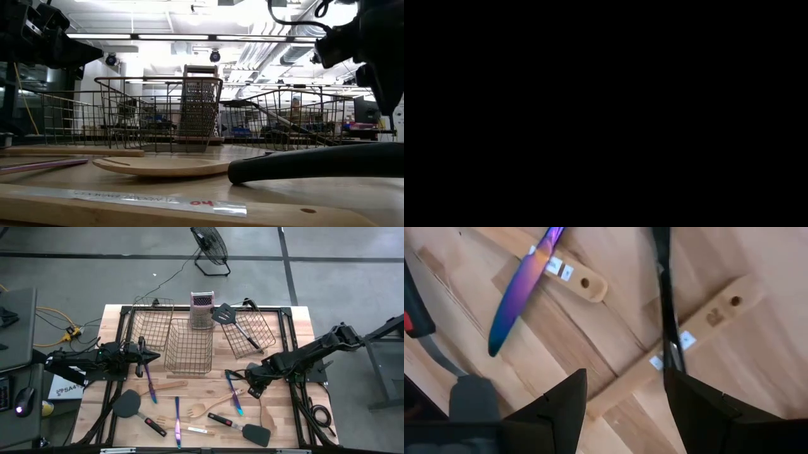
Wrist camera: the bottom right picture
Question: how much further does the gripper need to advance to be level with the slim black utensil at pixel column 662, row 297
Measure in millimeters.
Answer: 71 millimeters

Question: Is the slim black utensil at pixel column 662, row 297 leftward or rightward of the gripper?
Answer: right

